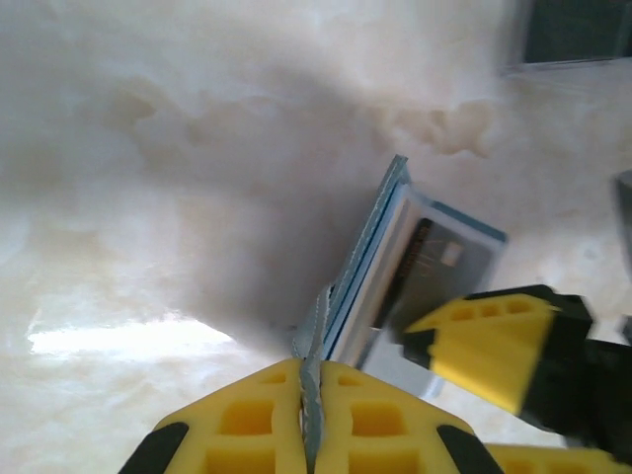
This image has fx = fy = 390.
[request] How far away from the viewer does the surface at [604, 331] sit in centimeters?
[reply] 31.2
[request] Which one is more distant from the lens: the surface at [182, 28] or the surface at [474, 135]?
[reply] surface at [474, 135]
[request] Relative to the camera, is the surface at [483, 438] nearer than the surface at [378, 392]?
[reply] No
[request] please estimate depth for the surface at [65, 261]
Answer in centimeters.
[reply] 13.1
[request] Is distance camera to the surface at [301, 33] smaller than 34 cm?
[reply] Yes
